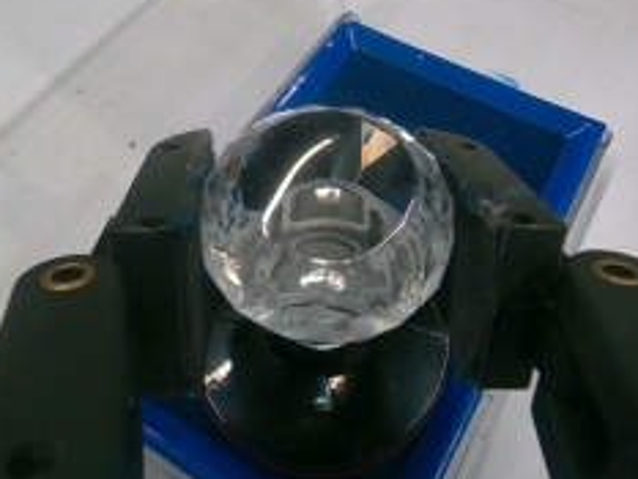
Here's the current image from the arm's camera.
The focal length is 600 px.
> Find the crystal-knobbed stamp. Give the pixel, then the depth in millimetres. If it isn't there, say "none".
<327, 225>, 89 mm
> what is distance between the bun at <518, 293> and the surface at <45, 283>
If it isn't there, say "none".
none
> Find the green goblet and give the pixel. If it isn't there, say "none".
none
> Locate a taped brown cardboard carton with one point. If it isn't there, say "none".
none
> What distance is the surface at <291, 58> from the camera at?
198 mm
